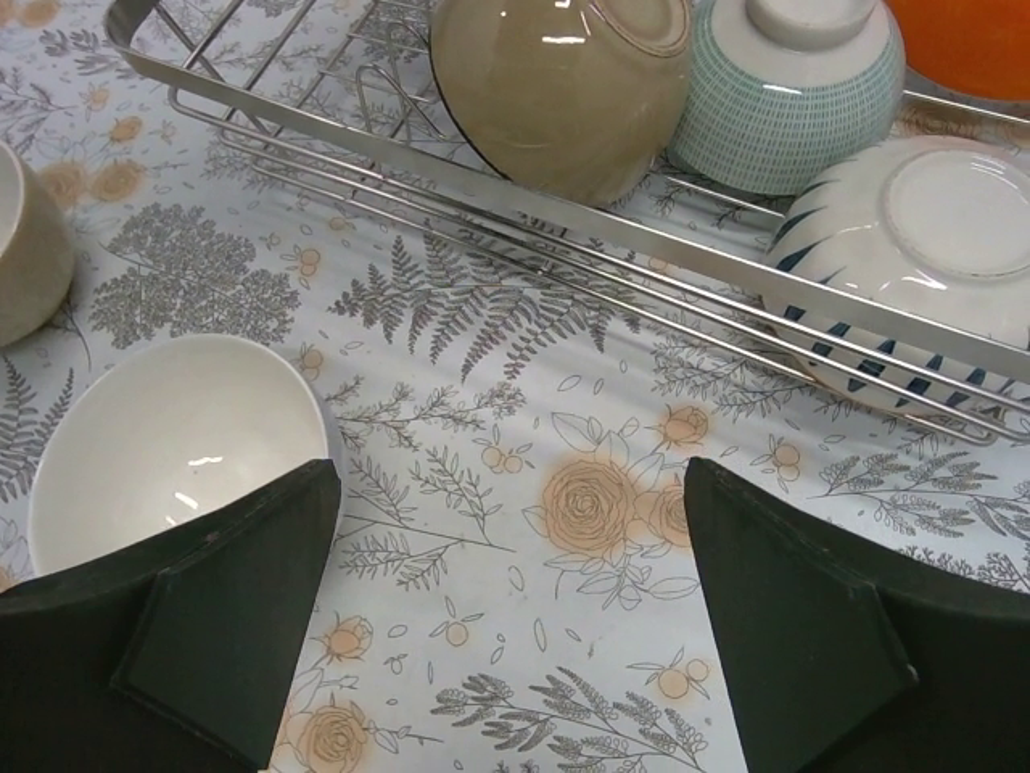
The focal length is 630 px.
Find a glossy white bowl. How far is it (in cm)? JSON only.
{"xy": [198, 419], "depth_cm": 28.5}
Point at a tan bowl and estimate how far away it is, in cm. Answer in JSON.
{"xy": [564, 89], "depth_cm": 21.6}
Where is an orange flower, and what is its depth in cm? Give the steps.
Position in the image: (588, 498)
Edges: (579, 553), (594, 462)
Span in the image = √((594 − 579)² + (553 − 462)²) = 92 px
Real span ≈ 4.0 cm
Distance from the camera = focal length × real span / span in the image = 630 × 4.0 / 92 = 27.4 cm
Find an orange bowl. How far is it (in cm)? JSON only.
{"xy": [968, 44], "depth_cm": 27.6}
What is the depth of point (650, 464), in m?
0.278
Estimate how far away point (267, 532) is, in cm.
10.9
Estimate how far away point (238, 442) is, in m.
0.302
